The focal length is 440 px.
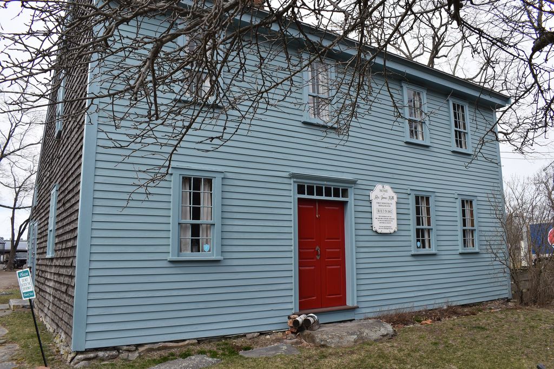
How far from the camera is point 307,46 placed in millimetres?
5359

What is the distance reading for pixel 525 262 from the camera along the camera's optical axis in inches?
482

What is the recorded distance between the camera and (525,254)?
11.8 metres

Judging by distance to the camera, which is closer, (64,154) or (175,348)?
(175,348)

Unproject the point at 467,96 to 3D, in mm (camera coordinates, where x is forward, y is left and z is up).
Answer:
(12938, -5602, 2574)

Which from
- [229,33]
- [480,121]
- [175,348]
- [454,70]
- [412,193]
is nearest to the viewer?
[175,348]

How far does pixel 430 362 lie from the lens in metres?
6.46

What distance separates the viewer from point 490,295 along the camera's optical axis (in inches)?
491

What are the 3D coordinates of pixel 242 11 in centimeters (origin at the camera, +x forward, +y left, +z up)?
(445, 35, 175)

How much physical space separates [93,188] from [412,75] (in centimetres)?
820

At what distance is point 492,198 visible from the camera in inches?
517

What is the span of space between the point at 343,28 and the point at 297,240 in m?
4.60

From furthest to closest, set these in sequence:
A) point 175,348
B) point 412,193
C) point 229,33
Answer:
point 412,193, point 229,33, point 175,348

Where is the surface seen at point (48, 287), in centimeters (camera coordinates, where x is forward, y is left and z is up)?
(976, 505, -229)

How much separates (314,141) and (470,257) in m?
6.09

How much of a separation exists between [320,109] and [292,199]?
2196 mm

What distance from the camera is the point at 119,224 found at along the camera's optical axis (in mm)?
6938

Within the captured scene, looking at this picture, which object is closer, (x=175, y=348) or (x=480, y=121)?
(x=175, y=348)

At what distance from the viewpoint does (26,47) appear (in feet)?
11.3

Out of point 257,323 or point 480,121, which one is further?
point 480,121

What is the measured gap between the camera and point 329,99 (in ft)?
20.5

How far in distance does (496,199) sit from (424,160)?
3.36 m

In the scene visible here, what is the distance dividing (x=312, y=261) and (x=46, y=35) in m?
6.60
